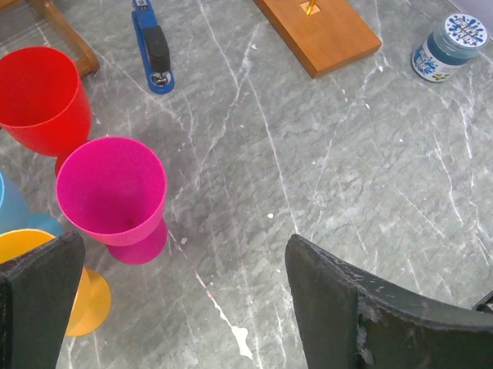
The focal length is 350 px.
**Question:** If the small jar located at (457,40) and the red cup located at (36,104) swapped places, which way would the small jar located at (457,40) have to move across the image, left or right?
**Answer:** Left

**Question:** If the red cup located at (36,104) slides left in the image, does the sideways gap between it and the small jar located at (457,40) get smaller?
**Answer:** No

